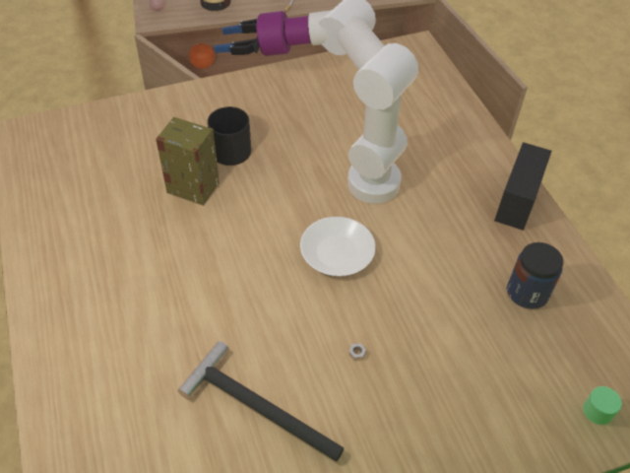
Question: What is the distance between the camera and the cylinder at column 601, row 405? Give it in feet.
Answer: 3.9ft

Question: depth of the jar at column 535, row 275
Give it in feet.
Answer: 4.1ft

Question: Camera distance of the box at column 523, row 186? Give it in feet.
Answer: 4.6ft

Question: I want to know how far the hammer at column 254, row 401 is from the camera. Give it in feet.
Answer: 3.9ft

